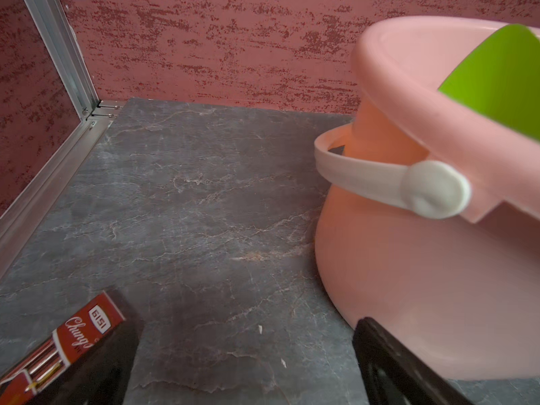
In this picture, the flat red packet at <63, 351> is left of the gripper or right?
Left.
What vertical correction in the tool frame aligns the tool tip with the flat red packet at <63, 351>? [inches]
2.9 in down.
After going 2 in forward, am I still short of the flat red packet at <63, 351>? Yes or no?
No.
